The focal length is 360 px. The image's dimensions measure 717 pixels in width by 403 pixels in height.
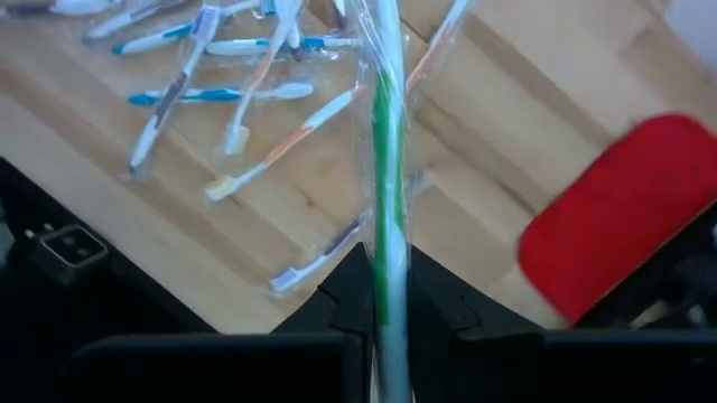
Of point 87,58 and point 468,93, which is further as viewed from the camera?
point 87,58

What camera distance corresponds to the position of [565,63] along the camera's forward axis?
0.30 metres

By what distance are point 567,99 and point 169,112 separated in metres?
0.36

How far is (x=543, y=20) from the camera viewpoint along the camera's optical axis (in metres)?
0.30

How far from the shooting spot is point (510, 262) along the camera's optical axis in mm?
342

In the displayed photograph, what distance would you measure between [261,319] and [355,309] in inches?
13.93

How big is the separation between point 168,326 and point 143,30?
1.007ft

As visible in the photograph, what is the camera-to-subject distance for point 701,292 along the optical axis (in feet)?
0.92

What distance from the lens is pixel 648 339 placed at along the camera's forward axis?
0.113 feet

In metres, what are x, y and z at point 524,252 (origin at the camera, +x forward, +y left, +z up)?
(0.335, -0.156, -0.050)

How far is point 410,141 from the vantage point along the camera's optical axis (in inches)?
13.03

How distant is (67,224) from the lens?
1.254 feet

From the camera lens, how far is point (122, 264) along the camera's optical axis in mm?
394

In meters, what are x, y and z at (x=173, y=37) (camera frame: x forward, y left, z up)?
(0.332, 0.169, 0.148)

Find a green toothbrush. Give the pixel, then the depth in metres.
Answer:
(385, 190), 0.084 metres

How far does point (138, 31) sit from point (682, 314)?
1.784 feet

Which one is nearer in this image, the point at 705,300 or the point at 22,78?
the point at 705,300

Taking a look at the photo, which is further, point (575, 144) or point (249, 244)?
point (249, 244)
